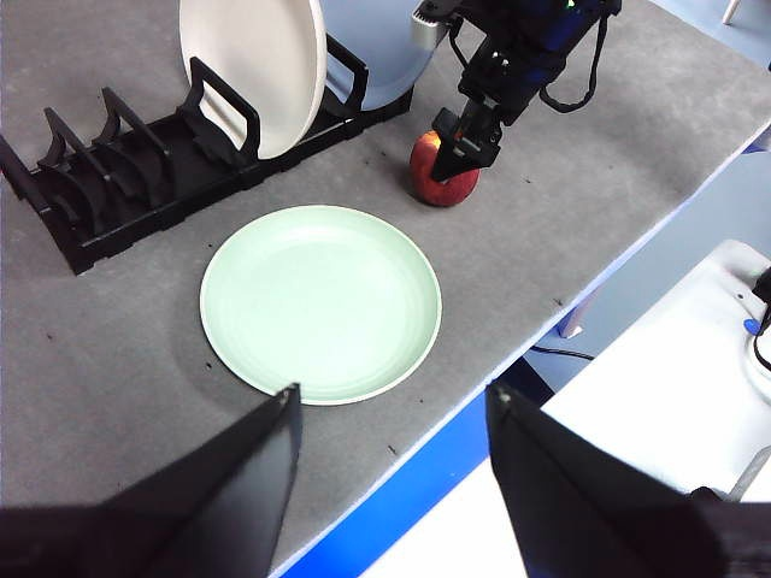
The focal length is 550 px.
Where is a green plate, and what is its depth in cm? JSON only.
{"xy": [321, 300], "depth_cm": 47.7}
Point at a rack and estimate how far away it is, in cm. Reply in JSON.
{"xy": [133, 181], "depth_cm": 50.8}
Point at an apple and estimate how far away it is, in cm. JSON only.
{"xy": [451, 192], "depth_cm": 55.2}
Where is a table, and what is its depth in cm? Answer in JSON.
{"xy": [98, 361], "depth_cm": 42.6}
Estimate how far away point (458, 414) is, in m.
0.45
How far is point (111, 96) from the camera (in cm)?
48.3
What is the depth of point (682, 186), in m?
0.64
